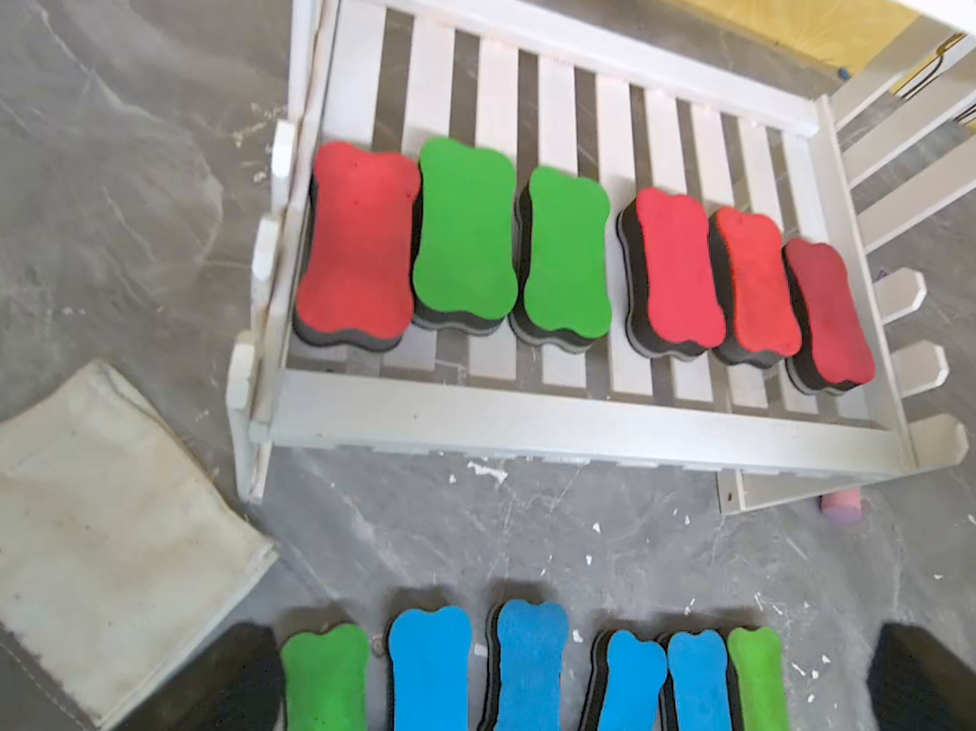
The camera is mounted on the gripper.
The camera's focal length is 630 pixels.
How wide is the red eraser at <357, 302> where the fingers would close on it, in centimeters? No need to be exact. Around 3 cm, I'd say.
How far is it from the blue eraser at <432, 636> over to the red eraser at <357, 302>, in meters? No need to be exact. About 0.18 m apart.
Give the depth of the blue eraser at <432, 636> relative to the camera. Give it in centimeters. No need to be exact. Looks like 30 cm.
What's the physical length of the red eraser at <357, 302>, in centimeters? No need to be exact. 7 cm or so.
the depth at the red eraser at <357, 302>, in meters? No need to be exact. Close to 0.21 m.
